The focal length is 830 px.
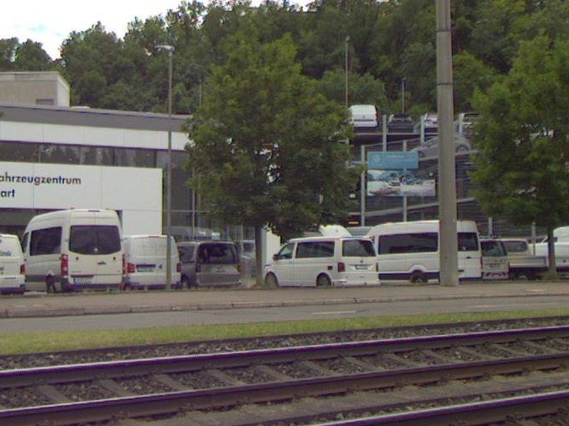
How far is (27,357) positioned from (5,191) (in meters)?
25.6

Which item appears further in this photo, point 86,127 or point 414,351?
point 86,127

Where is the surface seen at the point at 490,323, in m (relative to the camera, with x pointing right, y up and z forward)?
(2.95, -1.58, 13.17)

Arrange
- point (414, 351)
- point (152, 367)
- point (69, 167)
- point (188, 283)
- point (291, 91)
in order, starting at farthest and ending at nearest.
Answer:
point (69, 167), point (291, 91), point (188, 283), point (414, 351), point (152, 367)

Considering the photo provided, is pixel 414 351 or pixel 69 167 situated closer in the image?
pixel 414 351

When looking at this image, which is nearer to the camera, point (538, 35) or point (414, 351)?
point (414, 351)

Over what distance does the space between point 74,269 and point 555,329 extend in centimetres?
1378

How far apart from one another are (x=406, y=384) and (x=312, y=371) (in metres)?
1.14

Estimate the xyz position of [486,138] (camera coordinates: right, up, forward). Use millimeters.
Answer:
(6893, 2519, 31405)

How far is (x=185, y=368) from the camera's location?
8792 millimetres

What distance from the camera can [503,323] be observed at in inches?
488

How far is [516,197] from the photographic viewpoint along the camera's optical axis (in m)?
31.0

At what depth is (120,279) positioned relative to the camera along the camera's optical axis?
23297mm

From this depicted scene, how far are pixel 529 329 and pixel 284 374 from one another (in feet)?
16.3

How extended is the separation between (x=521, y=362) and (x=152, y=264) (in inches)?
655

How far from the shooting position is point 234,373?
29.2 feet

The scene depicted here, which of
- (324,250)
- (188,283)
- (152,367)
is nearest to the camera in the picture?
(152,367)

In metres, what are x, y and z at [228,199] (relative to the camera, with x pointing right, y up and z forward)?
(-1.62, 0.38, 23.62)

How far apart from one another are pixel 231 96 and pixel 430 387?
1720 cm

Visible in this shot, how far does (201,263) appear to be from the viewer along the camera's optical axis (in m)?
26.6

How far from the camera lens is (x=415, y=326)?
40.5 ft

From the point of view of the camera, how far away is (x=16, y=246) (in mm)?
22818

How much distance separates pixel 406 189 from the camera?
53305 millimetres
